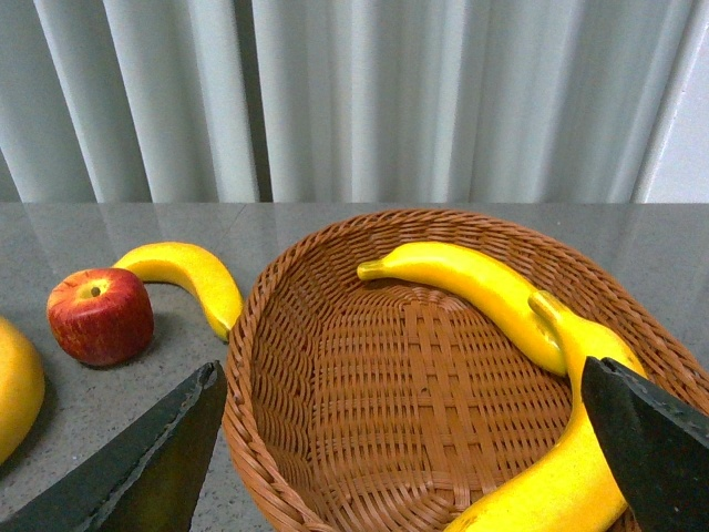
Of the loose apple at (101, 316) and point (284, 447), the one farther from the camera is the loose apple at (101, 316).
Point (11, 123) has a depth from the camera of 58.9 cm.
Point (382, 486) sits 23.6 cm from the camera.
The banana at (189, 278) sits 39.0 cm from the camera.
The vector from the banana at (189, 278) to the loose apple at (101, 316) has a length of 9.2 cm.
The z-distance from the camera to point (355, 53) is 53.5 cm.
